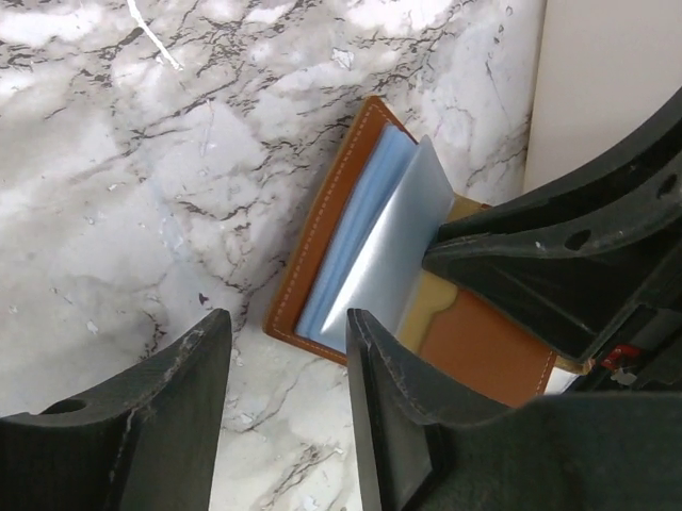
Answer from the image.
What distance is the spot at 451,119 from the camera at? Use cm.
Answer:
About 24.1cm
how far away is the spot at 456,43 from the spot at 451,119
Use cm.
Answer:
About 3.7cm
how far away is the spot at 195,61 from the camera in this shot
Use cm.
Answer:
About 15.7cm
